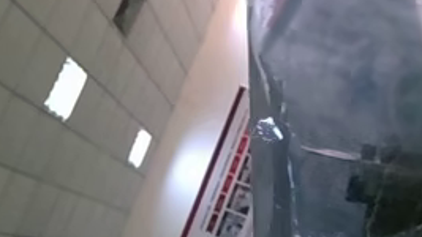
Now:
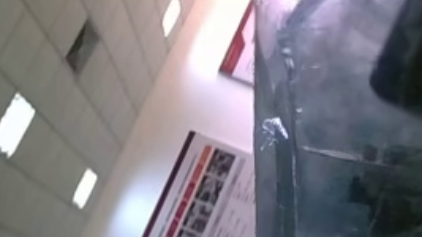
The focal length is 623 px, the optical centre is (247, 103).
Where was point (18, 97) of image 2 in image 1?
[69, 61]
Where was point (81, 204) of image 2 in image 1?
[137, 164]
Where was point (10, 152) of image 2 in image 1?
[65, 115]
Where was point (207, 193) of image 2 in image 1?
hidden
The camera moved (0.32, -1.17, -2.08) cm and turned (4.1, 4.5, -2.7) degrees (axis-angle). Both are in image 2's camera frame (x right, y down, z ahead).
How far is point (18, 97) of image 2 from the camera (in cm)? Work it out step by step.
In image 1: (69, 61)
Lens distortion: small
With the camera's turn undone = (69, 61) rotated by (-4.1, -4.5, 2.7) degrees = (17, 95)
Parallax in y = 95 - 97 = -2 px, too small to triangulate
Depth: about 560.7 cm
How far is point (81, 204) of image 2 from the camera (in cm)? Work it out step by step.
In image 1: (137, 164)
Lens distortion: small
With the camera's turn undone = (137, 164) rotated by (-4.1, -4.5, 2.7) degrees = (81, 204)
Parallax in x = 81 - 81 = 0 px, too small to triangulate
Depth: about 796.9 cm
